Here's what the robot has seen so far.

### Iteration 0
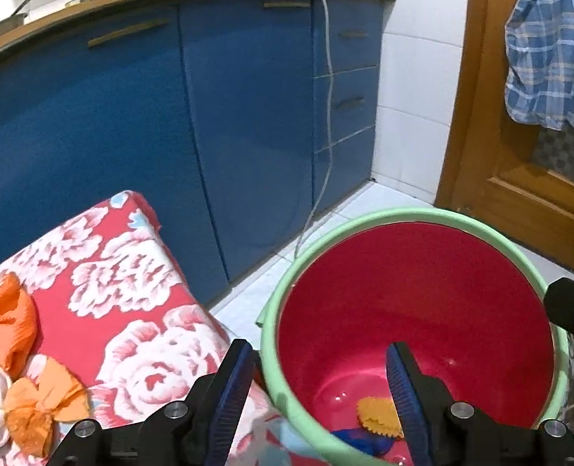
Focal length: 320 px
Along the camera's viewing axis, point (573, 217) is 0.769 m out.

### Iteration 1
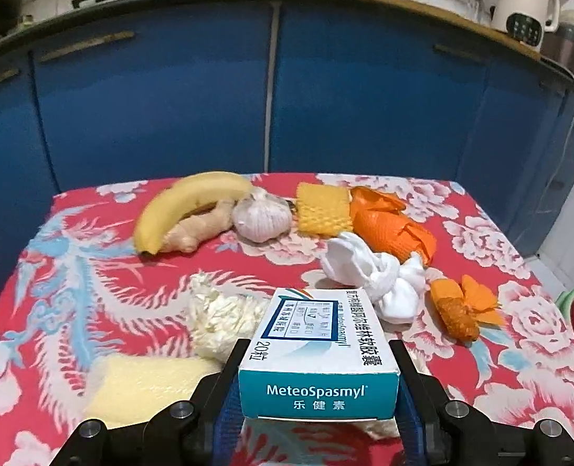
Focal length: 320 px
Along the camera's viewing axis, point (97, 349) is 0.198 m out.
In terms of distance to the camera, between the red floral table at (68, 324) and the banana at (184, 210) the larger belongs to the banana.
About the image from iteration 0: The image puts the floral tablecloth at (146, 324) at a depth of 0.205 m.
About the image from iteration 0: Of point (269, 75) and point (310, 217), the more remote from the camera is point (310, 217).
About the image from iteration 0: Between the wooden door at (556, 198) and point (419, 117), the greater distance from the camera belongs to point (419, 117).
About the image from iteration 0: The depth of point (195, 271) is 0.785 m.
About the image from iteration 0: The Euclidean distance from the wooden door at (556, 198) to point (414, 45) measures 0.709 m.
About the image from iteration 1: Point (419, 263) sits 0.238 m from the camera.
